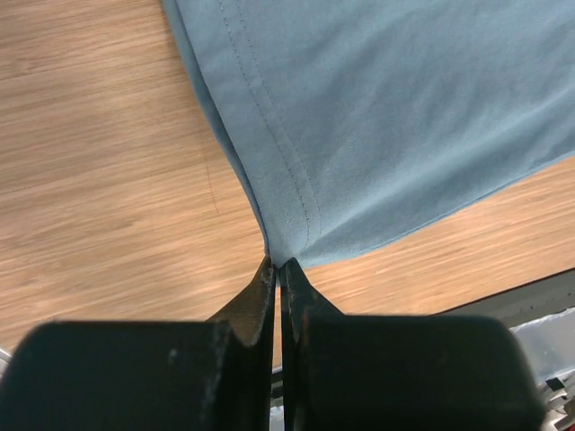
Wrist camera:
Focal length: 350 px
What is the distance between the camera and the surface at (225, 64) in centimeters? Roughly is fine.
16 cm

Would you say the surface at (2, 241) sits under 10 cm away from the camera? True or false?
False

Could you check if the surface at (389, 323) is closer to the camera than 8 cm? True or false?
True

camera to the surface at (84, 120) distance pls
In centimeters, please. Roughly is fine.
15 cm

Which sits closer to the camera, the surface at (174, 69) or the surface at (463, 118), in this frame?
The surface at (174, 69)

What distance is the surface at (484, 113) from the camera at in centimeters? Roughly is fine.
21 cm

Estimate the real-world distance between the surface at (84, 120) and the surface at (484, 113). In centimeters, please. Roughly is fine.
21 cm

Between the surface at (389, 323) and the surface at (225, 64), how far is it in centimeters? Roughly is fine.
15 cm

